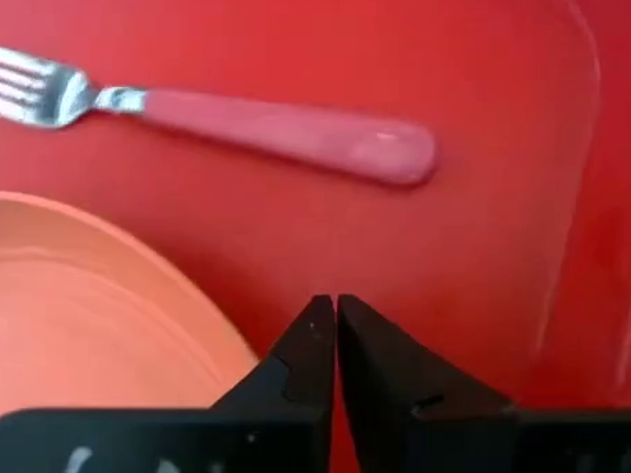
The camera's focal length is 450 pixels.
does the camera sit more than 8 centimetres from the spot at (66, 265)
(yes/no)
yes
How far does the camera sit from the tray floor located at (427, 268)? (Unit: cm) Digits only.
12.6
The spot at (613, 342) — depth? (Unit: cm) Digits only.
9.7
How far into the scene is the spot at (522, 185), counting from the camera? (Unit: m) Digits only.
0.124
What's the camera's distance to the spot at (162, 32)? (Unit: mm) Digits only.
165
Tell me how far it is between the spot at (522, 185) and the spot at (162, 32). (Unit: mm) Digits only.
136
